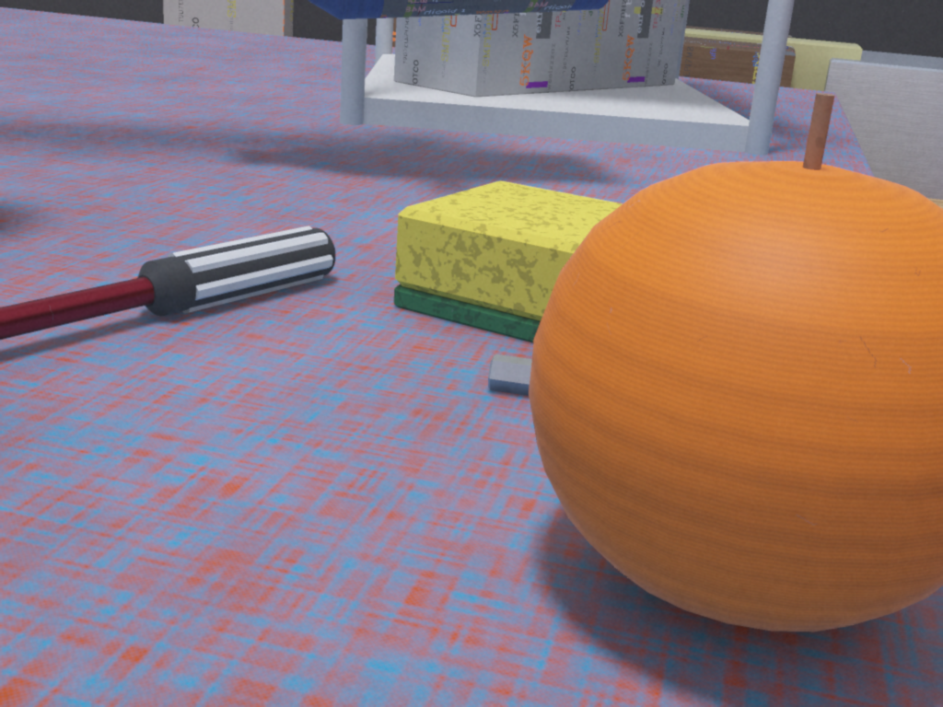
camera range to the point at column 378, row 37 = 81.9 centimeters
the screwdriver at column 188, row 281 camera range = 26.6 centimeters
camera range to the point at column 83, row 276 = 29.6 centimeters
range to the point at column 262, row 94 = 66.6 centimeters
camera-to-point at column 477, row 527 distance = 18.3 centimeters
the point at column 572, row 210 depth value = 29.4 centimeters
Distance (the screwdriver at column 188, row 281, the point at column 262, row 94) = 42.8 centimeters
